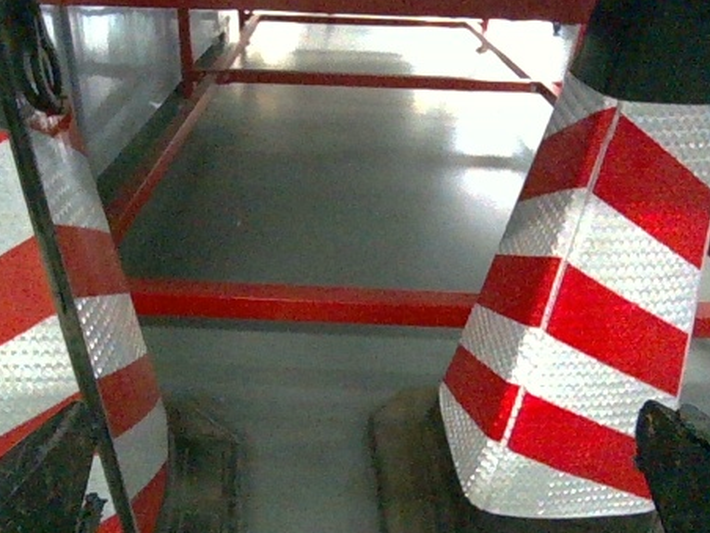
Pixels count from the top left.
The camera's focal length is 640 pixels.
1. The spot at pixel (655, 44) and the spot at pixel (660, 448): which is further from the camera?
the spot at pixel (655, 44)
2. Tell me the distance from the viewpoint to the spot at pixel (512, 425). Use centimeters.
59.6 centimeters
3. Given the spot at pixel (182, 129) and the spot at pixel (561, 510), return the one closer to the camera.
the spot at pixel (561, 510)
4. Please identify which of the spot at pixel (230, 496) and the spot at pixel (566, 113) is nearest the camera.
the spot at pixel (566, 113)
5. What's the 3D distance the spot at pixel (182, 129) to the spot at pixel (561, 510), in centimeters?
121.0 centimeters
